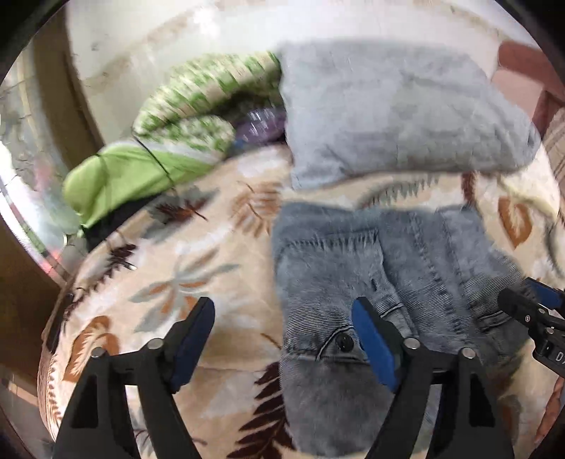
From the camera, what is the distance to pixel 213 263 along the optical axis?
10.77 inches

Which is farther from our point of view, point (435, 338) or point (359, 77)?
point (359, 77)

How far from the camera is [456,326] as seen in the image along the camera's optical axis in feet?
0.373

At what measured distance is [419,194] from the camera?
29.9cm

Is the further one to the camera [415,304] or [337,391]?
[415,304]

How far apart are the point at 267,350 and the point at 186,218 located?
0.943ft

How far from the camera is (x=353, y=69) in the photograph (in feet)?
1.035

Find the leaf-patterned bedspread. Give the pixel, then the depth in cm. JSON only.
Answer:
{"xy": [198, 254], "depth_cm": 29.5}

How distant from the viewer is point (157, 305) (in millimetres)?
244

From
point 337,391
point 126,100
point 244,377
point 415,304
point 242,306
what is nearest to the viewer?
point 337,391

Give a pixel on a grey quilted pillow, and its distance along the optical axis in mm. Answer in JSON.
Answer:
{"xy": [396, 117], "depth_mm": 281}

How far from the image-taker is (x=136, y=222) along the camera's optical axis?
0.344 metres

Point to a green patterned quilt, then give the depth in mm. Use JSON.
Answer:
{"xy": [198, 102], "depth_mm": 373}

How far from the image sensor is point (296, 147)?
36.5cm

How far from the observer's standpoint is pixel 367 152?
318 mm

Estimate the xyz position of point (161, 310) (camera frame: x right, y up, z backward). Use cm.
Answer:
(-15.3, -8.6, -23.7)

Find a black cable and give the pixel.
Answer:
(155, 159)

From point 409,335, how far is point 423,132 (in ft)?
1.087

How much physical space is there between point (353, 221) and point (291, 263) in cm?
7.4

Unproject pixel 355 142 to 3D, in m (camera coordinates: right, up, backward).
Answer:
(0.121, 0.164, -0.313)

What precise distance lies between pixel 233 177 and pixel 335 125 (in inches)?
8.94
